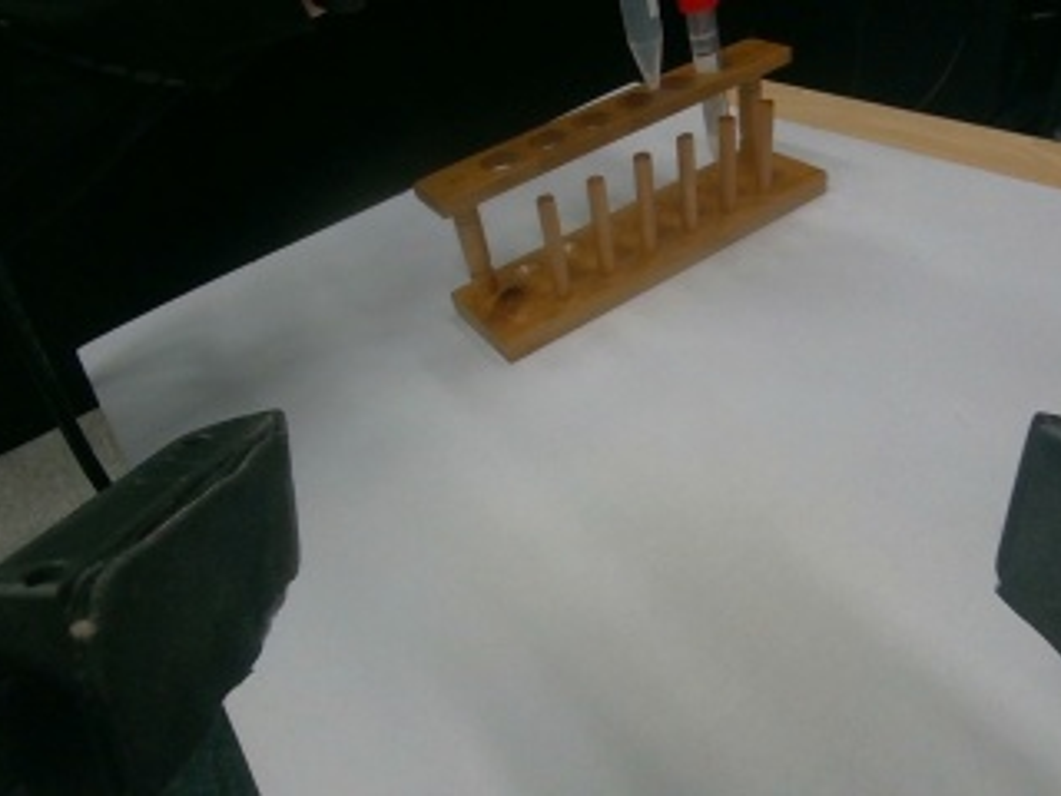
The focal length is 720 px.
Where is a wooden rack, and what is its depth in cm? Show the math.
Location: (528, 300)
Endpoints: (469, 269), (769, 135)
Size in pixels = sqrt((769 - 469)^2 + (269 - 135)^2) = 329 px
Real size ≈ 20.0 cm
Depth = focal length * real size / size in pixels = 720 * 20.0 / 329 = 43.8 cm
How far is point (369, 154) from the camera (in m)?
1.10
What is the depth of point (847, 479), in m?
0.29
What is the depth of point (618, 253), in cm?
41.7
